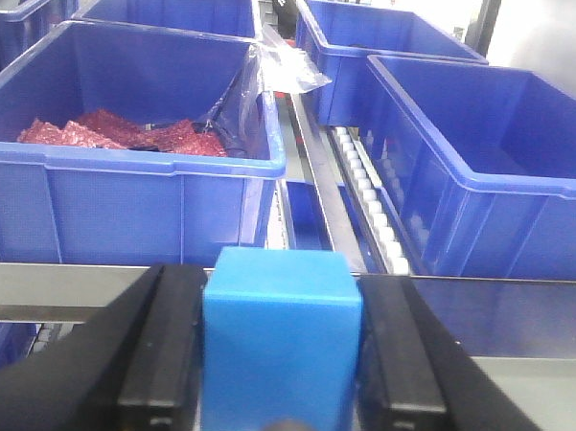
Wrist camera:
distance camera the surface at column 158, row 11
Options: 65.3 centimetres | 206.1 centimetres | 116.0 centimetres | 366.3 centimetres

116.0 centimetres

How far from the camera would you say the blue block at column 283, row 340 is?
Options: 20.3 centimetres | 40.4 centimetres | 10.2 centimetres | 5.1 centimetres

10.2 centimetres

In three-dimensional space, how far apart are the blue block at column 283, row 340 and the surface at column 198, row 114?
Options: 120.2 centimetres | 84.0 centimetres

84.0 centimetres

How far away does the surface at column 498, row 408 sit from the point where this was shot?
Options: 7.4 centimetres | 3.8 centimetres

7.4 centimetres

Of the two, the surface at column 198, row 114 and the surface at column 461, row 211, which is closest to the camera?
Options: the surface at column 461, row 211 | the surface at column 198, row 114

the surface at column 461, row 211

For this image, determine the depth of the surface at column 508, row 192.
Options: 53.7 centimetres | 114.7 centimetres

53.7 centimetres

